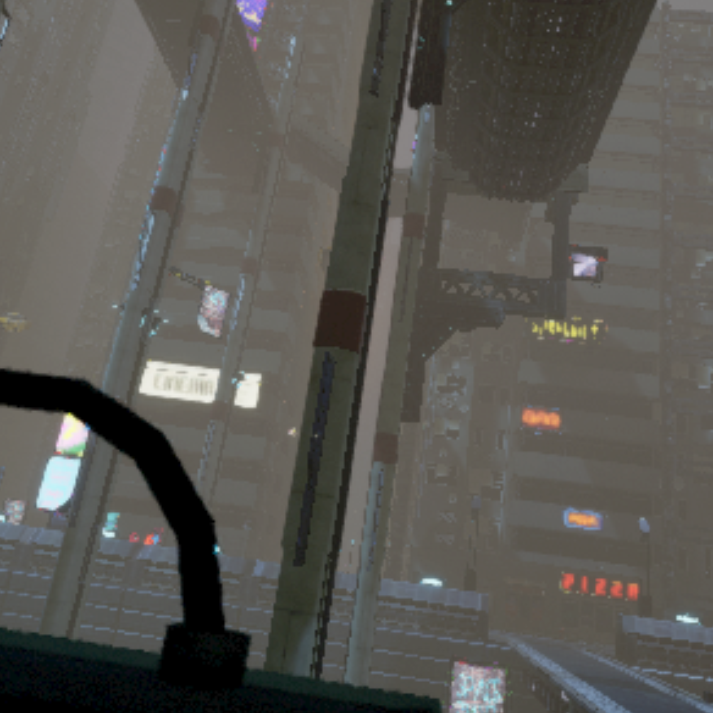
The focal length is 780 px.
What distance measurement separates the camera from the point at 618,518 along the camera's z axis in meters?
49.6

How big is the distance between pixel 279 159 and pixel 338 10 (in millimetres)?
20475

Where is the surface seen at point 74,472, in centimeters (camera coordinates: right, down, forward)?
(-1064, 419, 3064)

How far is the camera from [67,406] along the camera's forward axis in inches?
22.6

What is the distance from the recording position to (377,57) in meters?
15.3

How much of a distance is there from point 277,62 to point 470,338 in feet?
95.8

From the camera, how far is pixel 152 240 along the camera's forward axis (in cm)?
3204

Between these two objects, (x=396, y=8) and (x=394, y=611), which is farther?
(x=394, y=611)

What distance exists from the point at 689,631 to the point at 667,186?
3130 cm

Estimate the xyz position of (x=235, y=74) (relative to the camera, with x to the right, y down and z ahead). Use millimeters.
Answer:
(-7414, -17362, 46130)

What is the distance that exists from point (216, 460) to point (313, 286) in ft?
75.7

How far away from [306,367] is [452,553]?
21096 millimetres

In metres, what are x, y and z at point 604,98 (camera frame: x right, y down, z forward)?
(8.24, -8.60, 24.88)

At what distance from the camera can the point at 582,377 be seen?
170 feet

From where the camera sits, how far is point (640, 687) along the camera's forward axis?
2770 centimetres

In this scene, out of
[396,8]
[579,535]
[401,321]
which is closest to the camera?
[396,8]

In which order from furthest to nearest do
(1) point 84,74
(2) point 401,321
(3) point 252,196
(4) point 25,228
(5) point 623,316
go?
(1) point 84,74 → (4) point 25,228 → (3) point 252,196 → (5) point 623,316 → (2) point 401,321

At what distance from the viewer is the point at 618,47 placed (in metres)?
21.7

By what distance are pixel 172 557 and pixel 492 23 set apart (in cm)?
3220

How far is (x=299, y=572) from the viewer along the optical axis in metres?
13.3

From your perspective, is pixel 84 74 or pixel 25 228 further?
pixel 84 74

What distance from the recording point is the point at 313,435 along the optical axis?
1305 cm
